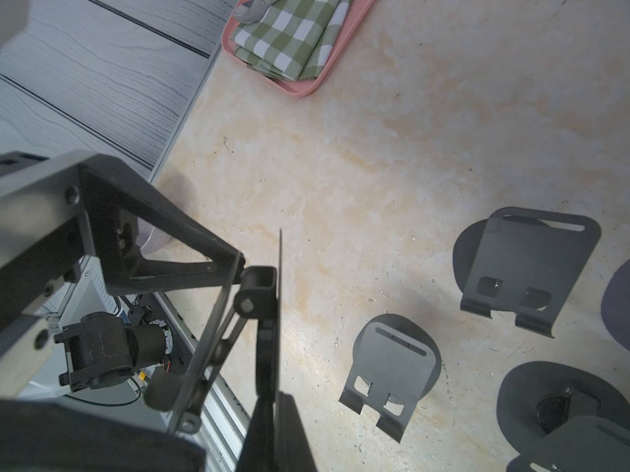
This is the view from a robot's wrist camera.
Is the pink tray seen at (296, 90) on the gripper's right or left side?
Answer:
Right, as far as I can tell.
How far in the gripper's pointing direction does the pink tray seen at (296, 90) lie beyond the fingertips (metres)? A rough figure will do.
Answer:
0.36 metres from the fingertips.
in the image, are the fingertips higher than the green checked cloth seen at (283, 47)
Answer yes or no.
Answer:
No.
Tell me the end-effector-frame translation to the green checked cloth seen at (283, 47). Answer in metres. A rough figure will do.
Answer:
It's 0.01 metres right, 0.16 metres up and 0.39 metres forward.
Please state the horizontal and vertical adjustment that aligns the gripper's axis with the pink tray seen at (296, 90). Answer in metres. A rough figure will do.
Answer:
Aligning the claw with the pink tray seen at (296, 90) in the end effector's frame takes 0.02 metres right and 0.11 metres up.
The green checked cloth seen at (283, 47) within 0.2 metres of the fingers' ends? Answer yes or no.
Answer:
no
